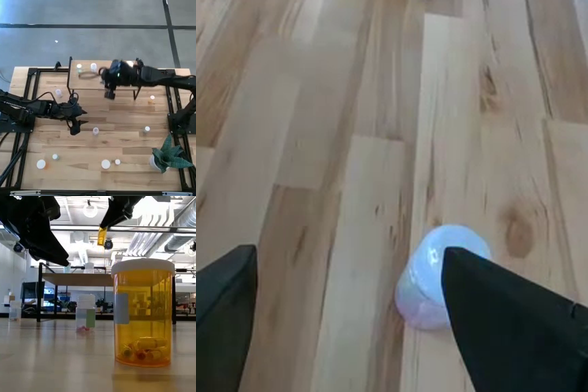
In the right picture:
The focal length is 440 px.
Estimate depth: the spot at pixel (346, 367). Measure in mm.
223 millimetres
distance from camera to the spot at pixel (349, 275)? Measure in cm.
24.9 centimetres
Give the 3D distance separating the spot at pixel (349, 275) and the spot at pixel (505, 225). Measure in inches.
4.1 inches
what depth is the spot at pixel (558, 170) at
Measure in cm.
31.5 centimetres
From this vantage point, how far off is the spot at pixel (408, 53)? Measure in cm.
35.4 centimetres
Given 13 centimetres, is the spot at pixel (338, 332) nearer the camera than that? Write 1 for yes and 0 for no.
0
